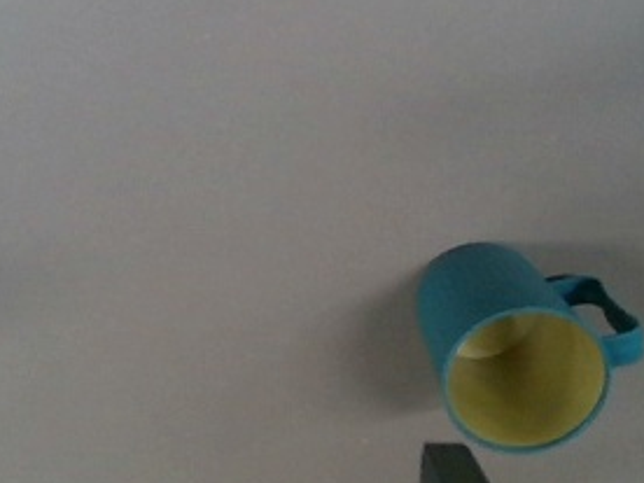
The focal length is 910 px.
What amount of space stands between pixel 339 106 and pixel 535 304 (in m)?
0.150

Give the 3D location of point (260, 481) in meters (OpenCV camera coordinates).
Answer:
(-0.041, 0.153, 0.597)

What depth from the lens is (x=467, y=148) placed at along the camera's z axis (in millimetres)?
530

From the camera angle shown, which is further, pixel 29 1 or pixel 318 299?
pixel 318 299

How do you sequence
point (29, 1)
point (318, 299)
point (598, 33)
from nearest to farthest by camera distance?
point (29, 1) → point (598, 33) → point (318, 299)

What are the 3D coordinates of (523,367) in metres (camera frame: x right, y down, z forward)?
(0.113, 0.070, 0.540)

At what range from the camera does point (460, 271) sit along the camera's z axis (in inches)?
20.65

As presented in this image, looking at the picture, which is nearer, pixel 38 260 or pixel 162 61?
pixel 162 61

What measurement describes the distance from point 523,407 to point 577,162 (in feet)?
0.466

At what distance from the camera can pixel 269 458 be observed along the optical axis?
59.1cm

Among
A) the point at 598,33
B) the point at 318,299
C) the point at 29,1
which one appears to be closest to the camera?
the point at 29,1

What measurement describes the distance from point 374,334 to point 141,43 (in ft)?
0.739

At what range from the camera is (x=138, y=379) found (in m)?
0.565

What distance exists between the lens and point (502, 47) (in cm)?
51.0

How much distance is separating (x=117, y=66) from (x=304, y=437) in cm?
26.1

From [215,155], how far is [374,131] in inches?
3.61

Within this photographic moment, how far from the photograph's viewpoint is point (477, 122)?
52.4cm

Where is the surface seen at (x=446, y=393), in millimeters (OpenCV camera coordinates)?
(61, 75, 477)

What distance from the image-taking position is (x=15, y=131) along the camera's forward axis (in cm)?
50.3

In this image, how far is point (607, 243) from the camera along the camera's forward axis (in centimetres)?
55.7

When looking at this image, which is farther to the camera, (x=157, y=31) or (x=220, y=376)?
(x=220, y=376)

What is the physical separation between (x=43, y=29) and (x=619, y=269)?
14.37 inches

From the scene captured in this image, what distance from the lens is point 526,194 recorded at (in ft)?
1.780
